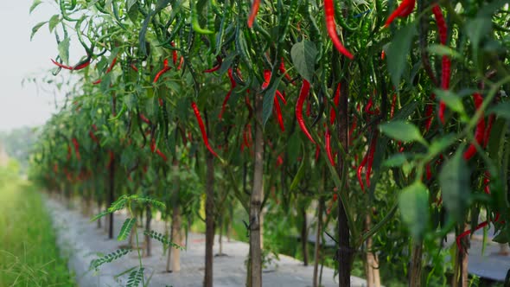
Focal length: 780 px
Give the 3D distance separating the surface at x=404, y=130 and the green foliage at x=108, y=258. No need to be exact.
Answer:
About 79 centimetres
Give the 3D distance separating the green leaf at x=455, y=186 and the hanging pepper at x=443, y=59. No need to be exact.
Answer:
About 18 centimetres
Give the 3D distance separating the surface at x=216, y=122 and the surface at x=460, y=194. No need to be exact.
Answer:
About 94 centimetres
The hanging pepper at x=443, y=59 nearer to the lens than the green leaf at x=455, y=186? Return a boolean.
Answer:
False
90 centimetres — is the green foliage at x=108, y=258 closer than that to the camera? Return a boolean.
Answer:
False
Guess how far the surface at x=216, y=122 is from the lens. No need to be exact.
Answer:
About 154 centimetres
